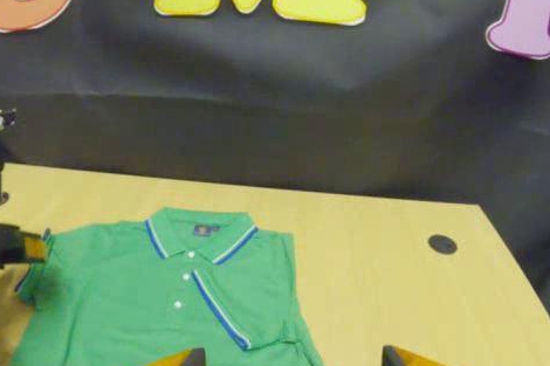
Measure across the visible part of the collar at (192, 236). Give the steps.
Real size ≈ 16.1 cm
Edges: (149, 233), (248, 240)
Apparent size = sqrt((248 - 149)^2 + (240 - 233)^2) = 99 px
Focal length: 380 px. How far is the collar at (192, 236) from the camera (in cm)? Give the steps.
Distance = focal length * real size / apparent size = 380 * 16.1 / 99 = 61.8 cm
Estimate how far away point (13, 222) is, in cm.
54.1
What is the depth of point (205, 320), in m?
0.438
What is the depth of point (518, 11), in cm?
50.8
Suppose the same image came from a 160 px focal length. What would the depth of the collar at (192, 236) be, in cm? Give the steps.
Distance = focal length * real size / apparent size = 160 * 16.1 / 99 = 26.0 cm
